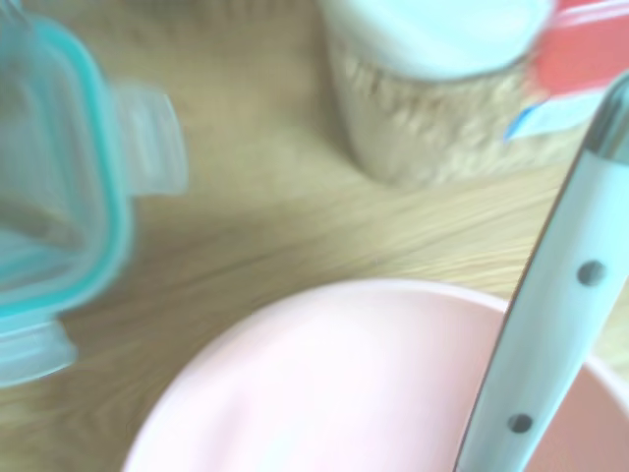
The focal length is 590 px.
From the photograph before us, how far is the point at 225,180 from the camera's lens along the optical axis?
1.106 feet

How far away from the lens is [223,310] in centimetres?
32.8

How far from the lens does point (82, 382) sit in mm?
323

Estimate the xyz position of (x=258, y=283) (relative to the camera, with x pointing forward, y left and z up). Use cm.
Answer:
(33.0, 3.6, -2.5)

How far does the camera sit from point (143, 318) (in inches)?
12.90

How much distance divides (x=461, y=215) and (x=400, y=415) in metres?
0.116

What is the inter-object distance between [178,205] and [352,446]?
163 millimetres

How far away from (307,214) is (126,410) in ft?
0.475

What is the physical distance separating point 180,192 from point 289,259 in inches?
2.88

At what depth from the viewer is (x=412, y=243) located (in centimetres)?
33.4

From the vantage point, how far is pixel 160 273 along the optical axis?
33.1 cm

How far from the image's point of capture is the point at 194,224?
33.4cm

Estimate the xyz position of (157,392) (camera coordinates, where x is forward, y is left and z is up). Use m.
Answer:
(0.323, 0.090, -0.083)

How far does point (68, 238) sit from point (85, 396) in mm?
87

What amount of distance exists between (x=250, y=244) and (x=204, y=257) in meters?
0.026

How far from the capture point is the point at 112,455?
31.7cm

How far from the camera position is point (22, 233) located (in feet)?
0.996

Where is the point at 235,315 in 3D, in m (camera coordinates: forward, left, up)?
(0.327, 0.049, -0.042)
